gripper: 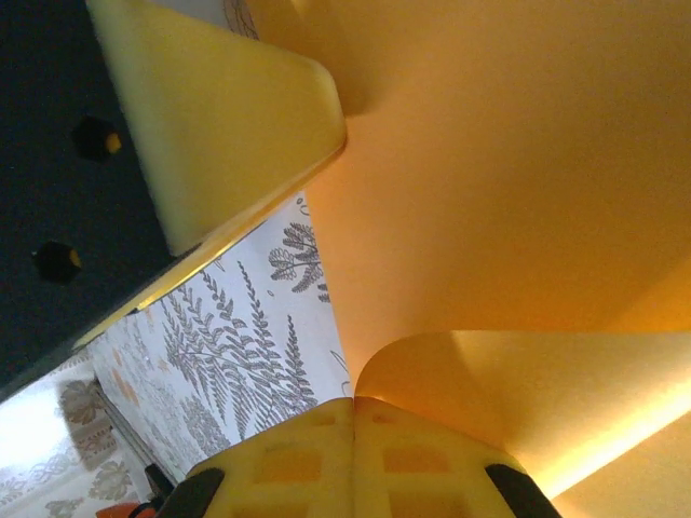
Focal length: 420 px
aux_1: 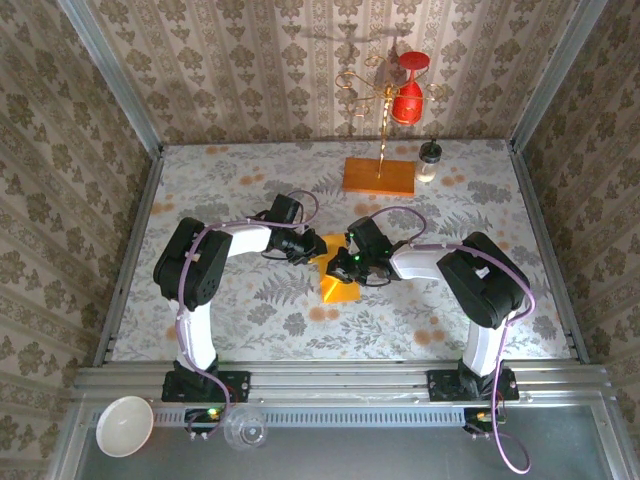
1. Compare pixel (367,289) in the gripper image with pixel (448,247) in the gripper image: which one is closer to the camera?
Pixel (448,247) in the gripper image
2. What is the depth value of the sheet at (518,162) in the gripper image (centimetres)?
6.6 centimeters
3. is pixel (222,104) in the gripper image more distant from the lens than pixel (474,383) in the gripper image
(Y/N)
N
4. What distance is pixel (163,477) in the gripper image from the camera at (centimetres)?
41.5 centimeters
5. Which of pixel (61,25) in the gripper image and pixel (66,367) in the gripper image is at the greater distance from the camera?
Pixel (66,367) in the gripper image
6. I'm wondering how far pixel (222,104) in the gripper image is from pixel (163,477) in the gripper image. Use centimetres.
46.0 centimeters
